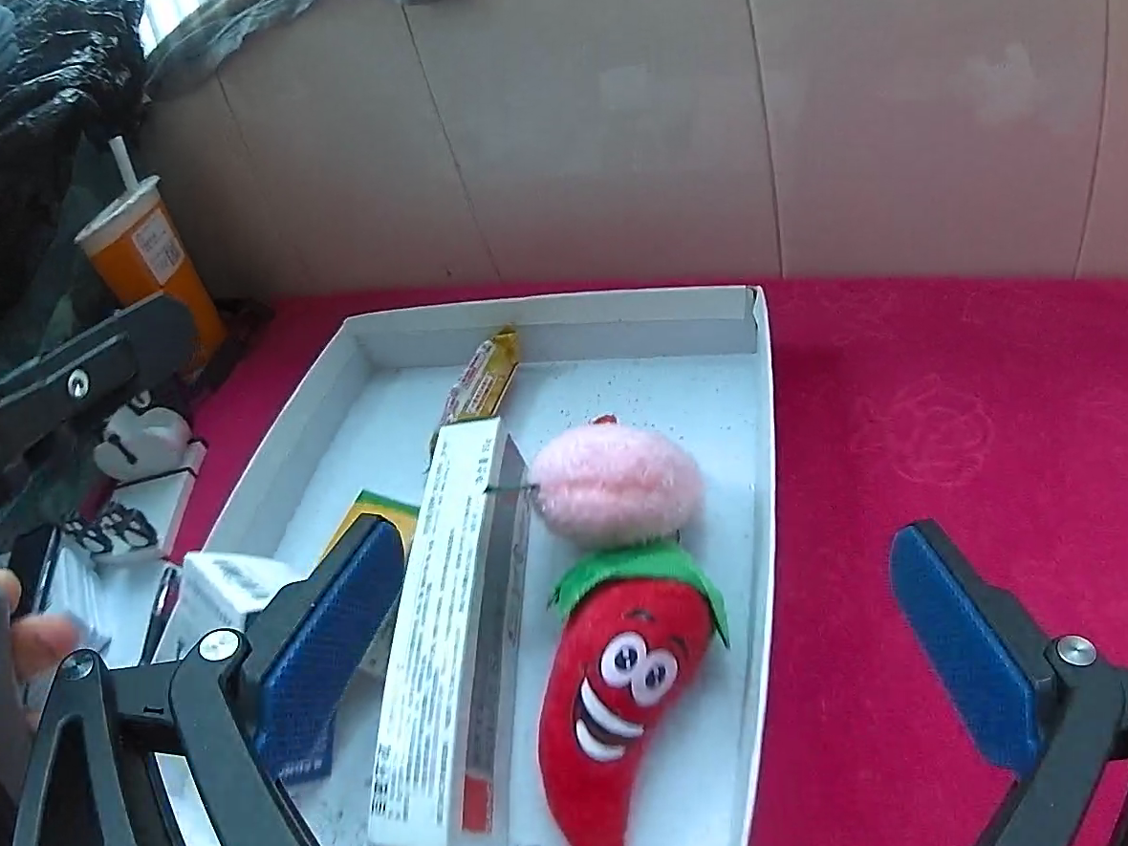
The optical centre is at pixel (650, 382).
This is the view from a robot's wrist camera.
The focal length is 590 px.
Q: Could you estimate the x, y, z coordinates of the plush ball relative to the camera? I'd like them in mm, and the axes are x right, y down, z forward.
A: -8, 36, 181
Q: Can you work out the 3D position of the chilli toy relative to the camera? Please use x right, y down, z forward and give the numbers in mm.
A: -7, 96, 152
